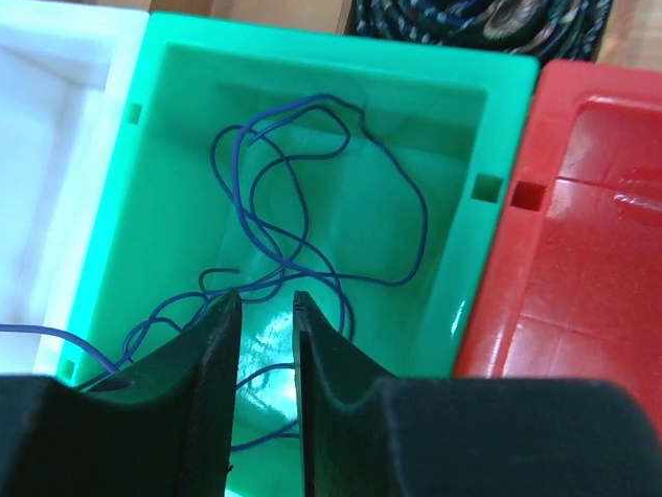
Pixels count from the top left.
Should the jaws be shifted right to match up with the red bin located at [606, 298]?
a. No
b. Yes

b.

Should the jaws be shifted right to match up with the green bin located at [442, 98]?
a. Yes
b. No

a.

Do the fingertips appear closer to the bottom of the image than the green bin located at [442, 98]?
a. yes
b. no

a.

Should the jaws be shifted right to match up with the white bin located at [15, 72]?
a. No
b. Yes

a.

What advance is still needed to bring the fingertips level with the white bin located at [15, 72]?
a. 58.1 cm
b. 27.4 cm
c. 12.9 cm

c.

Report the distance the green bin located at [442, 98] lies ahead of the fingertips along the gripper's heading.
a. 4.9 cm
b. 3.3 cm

b.

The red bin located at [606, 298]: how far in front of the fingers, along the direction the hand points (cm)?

1.2 cm

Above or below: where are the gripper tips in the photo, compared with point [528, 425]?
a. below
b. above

b.

